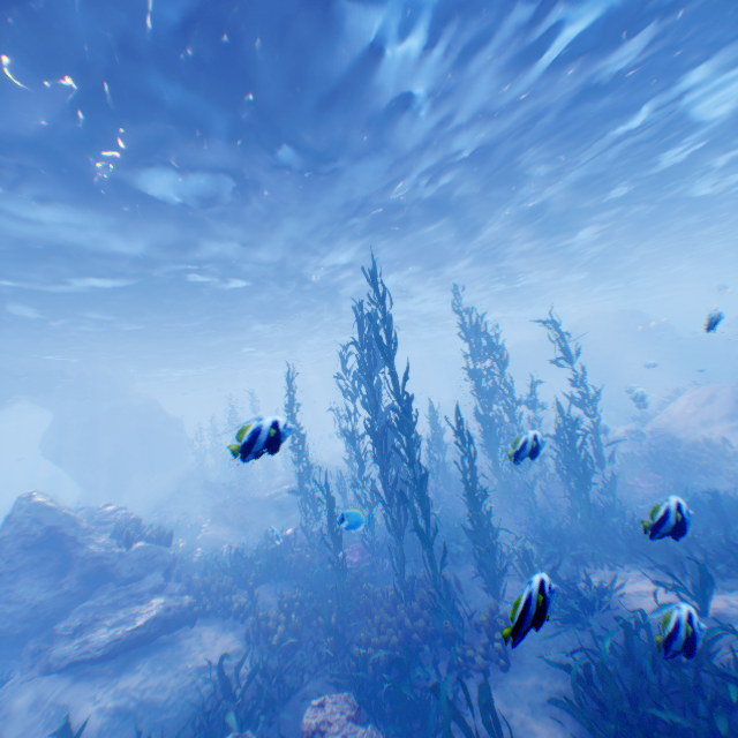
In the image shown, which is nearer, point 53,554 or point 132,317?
point 53,554

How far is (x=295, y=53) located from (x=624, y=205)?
1786 cm

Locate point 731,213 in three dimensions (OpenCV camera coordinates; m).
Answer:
(22.19, -9.49, 22.58)

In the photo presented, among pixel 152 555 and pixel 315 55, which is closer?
pixel 315 55

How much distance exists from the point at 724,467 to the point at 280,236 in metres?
18.4

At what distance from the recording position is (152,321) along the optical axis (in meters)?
22.1

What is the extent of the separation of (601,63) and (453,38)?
4290 millimetres

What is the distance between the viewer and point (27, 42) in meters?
6.38

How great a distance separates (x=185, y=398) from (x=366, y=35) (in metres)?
71.6

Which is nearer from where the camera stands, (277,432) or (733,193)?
(277,432)

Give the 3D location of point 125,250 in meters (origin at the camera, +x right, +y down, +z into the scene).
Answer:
(-9.05, -4.38, 13.69)

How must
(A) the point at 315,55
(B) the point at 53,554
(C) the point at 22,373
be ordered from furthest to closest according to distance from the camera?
1. (C) the point at 22,373
2. (B) the point at 53,554
3. (A) the point at 315,55

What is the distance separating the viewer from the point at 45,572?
1020cm

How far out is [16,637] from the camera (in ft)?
30.2

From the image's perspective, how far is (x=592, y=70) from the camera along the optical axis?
369 inches

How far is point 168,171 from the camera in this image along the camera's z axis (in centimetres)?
1007

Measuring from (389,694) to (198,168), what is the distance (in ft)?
43.1

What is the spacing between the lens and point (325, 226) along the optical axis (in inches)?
579

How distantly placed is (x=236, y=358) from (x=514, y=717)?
3734 cm

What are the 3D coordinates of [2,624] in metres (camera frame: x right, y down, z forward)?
(-9.13, 6.37, 9.20)

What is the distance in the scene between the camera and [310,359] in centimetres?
4959

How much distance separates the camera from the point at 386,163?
37.7 ft

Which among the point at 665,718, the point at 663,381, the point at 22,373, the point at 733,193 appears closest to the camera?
the point at 665,718
